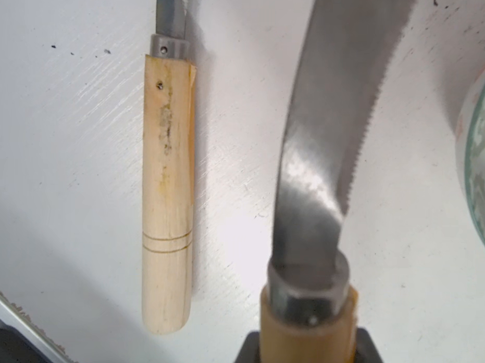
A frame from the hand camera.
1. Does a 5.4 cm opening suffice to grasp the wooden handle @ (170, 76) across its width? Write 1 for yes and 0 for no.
1
